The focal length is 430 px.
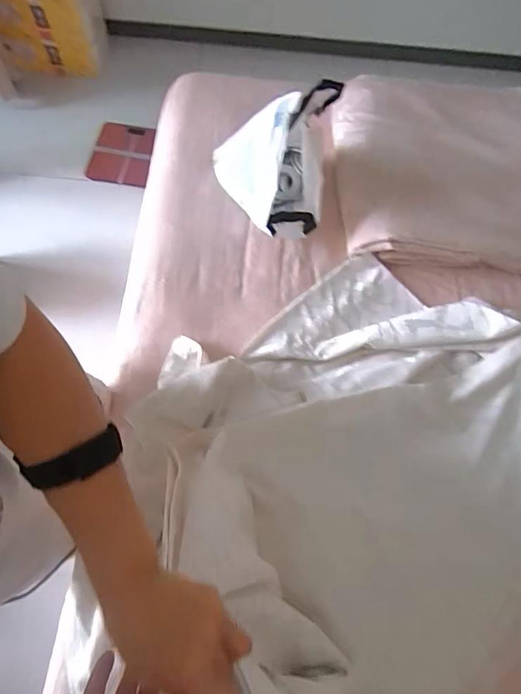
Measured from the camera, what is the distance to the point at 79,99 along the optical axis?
1.57 metres

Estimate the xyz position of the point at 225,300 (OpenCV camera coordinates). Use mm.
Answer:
(-78, -98, 923)

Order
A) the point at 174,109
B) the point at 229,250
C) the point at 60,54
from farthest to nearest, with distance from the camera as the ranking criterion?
the point at 60,54
the point at 174,109
the point at 229,250

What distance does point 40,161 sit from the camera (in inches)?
61.23

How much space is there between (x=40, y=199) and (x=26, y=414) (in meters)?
1.58

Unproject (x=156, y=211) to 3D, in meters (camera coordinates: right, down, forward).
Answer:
(-0.244, -0.313, 0.998)

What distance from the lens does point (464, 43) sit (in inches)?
62.26

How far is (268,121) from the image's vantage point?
834 millimetres

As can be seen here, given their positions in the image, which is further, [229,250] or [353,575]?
[229,250]

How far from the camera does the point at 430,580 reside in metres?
0.73

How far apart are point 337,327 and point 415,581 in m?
0.49

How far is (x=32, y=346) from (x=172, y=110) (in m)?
0.98

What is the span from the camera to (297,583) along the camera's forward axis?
73.0cm

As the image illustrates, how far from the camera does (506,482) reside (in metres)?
0.76

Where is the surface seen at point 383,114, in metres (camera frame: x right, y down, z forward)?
(0.275, -0.522, 1.010)

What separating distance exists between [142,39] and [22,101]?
517 mm

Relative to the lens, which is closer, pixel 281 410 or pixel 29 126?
pixel 281 410

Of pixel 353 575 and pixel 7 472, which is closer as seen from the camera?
pixel 7 472

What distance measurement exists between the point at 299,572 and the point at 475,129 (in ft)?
3.29

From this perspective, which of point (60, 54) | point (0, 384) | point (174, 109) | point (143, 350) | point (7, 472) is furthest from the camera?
point (60, 54)

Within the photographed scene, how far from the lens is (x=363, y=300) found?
945mm

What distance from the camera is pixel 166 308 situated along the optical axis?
2.993 feet

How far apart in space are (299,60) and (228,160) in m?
1.09
